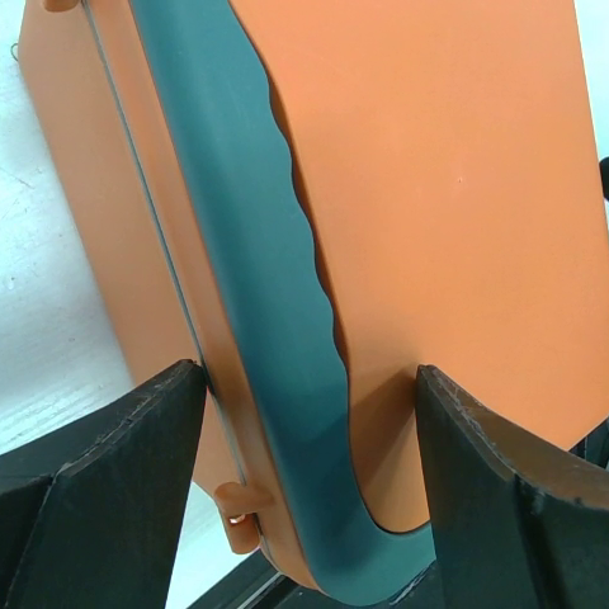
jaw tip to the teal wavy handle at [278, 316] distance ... 31 mm.
